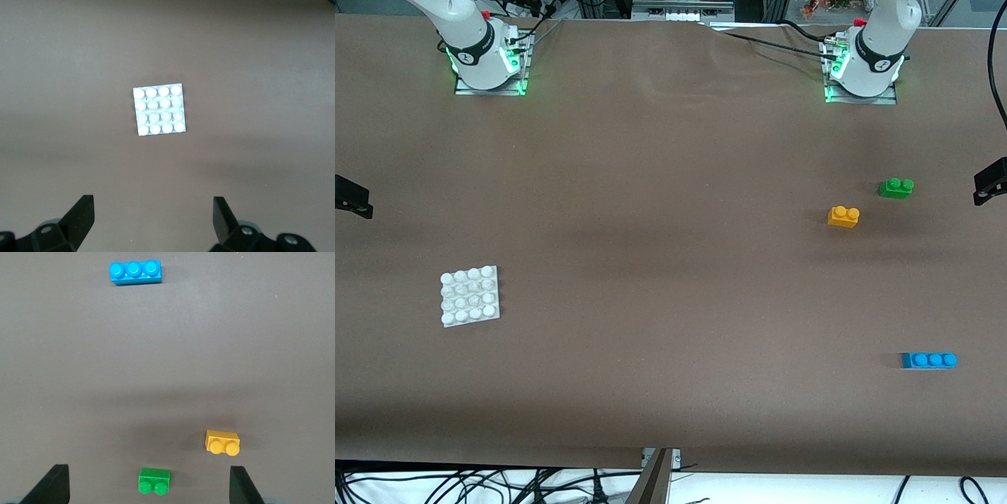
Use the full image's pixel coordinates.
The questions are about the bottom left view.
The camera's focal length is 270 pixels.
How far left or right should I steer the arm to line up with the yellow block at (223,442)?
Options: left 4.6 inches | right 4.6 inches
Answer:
right 4.6 inches
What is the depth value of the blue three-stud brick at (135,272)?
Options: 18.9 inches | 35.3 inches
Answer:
18.9 inches
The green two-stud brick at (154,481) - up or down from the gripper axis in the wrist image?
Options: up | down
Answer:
down
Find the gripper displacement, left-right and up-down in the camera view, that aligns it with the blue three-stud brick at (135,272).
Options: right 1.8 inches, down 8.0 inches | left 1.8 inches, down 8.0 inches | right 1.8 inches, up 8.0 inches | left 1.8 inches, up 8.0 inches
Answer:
left 1.8 inches, up 8.0 inches
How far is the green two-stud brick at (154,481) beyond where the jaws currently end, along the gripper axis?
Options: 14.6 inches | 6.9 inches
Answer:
14.6 inches
